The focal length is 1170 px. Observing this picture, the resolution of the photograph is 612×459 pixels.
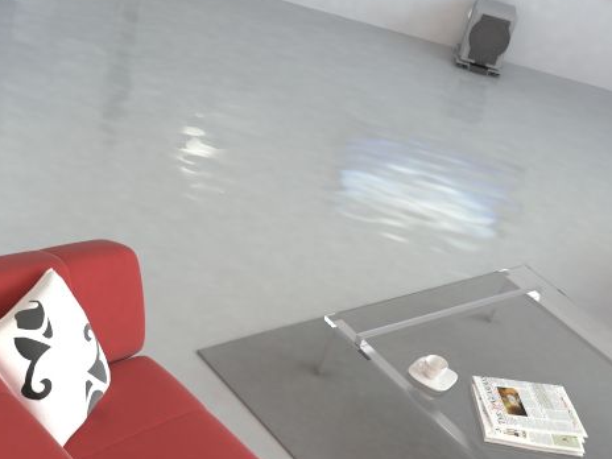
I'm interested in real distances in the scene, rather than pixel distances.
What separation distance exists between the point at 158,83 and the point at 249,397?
8.27 ft

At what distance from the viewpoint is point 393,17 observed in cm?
769

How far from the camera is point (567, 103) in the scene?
7.38 m

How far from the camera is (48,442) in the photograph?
2.67 metres

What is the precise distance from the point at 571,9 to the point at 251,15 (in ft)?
6.64

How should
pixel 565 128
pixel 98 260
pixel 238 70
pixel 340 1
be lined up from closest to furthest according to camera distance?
pixel 98 260 < pixel 238 70 < pixel 565 128 < pixel 340 1

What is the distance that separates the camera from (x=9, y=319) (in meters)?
3.05

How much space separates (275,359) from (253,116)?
207cm

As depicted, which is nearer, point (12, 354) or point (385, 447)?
point (12, 354)

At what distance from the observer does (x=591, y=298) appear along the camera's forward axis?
538cm

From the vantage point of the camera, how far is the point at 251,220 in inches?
205

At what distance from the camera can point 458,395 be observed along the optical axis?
3.99 metres

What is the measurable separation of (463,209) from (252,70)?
1564 mm

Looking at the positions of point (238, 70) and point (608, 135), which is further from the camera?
point (608, 135)

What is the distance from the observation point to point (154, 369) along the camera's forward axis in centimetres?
353

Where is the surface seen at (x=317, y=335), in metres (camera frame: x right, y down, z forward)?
(0.04, 0.42, 4.56)

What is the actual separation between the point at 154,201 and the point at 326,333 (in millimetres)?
1073

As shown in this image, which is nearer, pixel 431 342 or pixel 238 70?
pixel 431 342

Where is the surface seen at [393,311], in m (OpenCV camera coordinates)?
(0.32, 0.30, 4.33)

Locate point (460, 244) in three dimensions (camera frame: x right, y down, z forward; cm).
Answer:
(72, 7, 551)

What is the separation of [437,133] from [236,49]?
1.28 meters

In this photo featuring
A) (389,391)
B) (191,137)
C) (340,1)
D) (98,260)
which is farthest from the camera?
(340,1)

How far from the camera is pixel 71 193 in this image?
5033 mm
